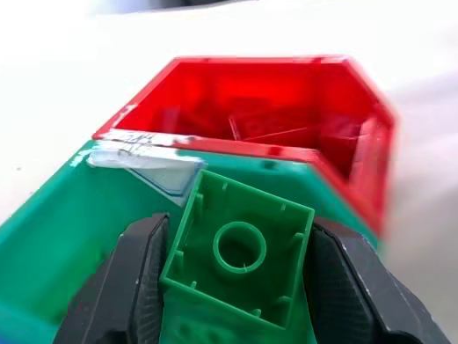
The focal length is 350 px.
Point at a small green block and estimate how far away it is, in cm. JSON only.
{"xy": [236, 258], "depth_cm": 9.6}
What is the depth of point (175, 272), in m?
0.086
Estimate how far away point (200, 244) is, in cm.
9.5
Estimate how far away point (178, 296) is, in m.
0.082
